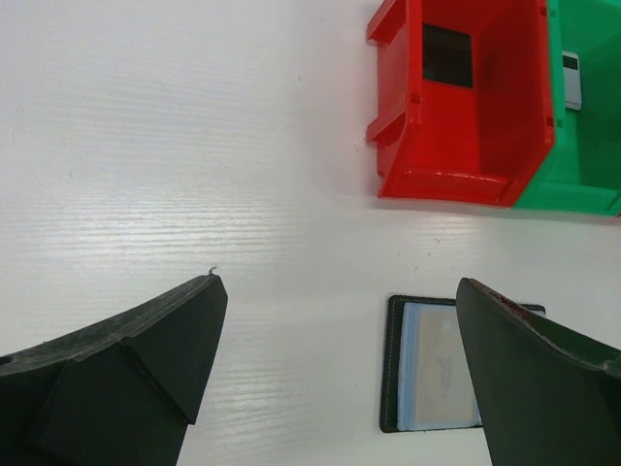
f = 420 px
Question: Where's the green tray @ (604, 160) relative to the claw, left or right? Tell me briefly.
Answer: Right, as far as I can tell.

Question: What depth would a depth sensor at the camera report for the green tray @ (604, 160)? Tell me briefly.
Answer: About 39.5 cm from the camera.

